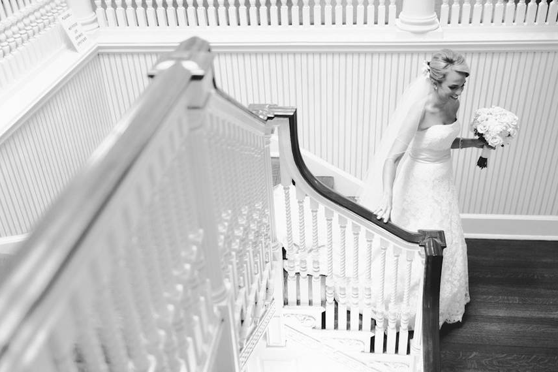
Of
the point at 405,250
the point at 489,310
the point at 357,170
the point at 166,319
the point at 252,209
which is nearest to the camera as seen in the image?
the point at 166,319

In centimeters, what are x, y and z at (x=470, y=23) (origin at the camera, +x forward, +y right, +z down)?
(567, 180, -154)

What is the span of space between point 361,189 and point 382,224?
1.24m

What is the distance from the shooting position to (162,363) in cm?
166

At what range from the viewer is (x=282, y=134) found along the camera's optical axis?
341 cm

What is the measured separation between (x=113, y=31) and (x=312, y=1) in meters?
2.03

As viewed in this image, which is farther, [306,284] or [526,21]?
[526,21]

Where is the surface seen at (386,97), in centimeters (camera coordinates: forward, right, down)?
(582, 104, -85)

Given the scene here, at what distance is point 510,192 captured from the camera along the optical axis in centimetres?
618

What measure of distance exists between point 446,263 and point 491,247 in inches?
69.7

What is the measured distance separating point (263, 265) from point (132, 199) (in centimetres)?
186

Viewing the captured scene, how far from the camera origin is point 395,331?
13.6ft

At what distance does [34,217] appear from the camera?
5.13m

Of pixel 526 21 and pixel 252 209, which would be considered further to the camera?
pixel 526 21

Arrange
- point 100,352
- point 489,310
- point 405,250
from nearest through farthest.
point 100,352 → point 405,250 → point 489,310

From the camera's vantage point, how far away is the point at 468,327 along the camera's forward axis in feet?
16.3

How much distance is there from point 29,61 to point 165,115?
161 inches

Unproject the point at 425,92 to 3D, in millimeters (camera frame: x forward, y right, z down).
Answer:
(4189, 1017, -651)

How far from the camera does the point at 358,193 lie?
5175 mm

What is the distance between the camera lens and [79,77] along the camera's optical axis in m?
5.65

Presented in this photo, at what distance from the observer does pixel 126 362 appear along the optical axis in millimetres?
1452

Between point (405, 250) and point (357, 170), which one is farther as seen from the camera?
point (357, 170)

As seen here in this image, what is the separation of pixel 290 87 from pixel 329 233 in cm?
244
